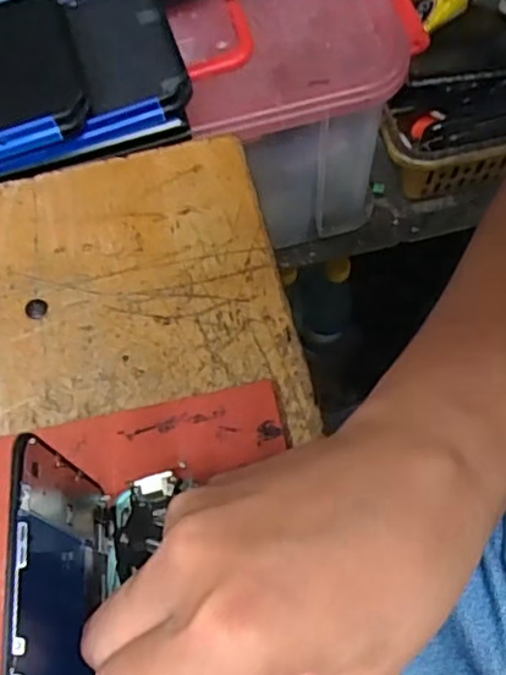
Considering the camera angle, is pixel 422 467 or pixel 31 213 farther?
pixel 31 213

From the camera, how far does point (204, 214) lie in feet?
1.167

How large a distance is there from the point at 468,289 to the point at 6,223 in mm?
229

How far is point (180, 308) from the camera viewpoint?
1.078 feet

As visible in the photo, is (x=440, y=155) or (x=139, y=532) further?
(x=440, y=155)

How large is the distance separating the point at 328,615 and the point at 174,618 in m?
0.042

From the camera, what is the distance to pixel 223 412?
0.295 metres

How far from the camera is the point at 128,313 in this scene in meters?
0.329

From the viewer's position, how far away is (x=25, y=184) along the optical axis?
0.369 m

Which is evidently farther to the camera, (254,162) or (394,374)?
(254,162)

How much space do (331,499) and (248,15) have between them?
14.60 inches

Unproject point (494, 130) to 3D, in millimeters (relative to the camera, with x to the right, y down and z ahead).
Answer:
(172, -143, 523)

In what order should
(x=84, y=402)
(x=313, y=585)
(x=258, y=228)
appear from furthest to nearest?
1. (x=258, y=228)
2. (x=84, y=402)
3. (x=313, y=585)

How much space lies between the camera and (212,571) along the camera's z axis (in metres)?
0.176

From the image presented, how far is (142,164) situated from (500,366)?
0.737ft

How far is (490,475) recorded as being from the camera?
0.207 meters

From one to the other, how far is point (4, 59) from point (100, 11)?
0.065m

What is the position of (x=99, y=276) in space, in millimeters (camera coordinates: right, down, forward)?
(-75, -27, 339)

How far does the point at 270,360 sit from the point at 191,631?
16.1 centimetres

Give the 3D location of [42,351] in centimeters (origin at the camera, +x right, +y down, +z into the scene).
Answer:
(-9.9, 0.8, 32.0)

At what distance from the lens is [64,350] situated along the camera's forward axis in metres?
0.320

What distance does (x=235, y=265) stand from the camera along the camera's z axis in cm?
34.0

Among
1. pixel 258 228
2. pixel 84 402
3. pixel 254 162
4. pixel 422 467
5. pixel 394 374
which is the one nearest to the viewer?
pixel 422 467
